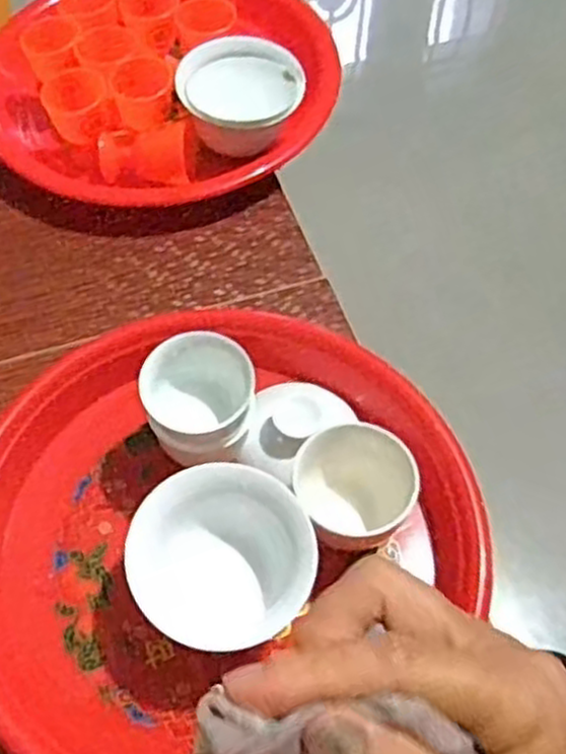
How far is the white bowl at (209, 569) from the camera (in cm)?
37.4
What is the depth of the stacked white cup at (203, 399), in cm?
41.2
